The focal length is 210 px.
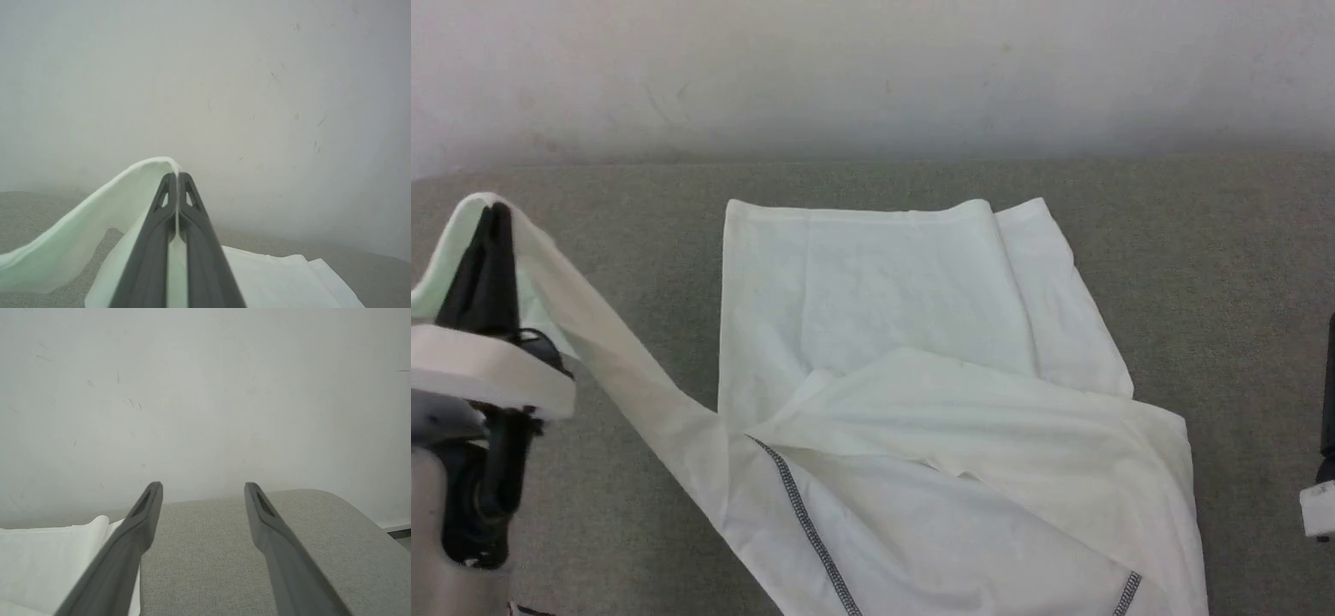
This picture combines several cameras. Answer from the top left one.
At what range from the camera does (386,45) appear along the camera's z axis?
496 mm

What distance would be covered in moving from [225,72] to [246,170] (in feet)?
0.844

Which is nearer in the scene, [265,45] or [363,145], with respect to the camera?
[265,45]

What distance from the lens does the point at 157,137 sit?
523mm

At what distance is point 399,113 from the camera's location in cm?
56.4

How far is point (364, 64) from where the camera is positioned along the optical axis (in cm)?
50.9

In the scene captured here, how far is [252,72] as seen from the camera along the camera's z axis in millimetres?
490

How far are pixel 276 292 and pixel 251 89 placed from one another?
16.19 inches

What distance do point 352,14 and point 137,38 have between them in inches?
17.95

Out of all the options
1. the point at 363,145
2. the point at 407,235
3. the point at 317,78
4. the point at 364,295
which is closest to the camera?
the point at 364,295

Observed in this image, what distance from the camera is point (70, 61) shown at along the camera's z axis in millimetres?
431

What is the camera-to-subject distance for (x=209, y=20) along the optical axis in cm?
44.1

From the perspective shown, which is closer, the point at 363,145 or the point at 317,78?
the point at 317,78

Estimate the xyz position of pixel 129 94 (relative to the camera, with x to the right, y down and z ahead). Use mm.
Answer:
(-176, -138, 475)

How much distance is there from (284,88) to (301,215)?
391 mm

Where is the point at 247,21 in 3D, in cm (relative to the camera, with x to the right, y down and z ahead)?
(8.5, -27.4, 45.0)

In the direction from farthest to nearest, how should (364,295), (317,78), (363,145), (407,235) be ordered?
(407,235)
(363,145)
(317,78)
(364,295)

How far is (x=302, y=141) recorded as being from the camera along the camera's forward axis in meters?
0.569

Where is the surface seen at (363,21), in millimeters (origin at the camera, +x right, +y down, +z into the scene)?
(337, -282, 474)

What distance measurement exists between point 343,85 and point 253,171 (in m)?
0.293

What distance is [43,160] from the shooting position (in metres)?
0.507

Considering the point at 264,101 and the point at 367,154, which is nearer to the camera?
the point at 264,101

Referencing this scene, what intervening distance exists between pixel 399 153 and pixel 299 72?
1.266ft
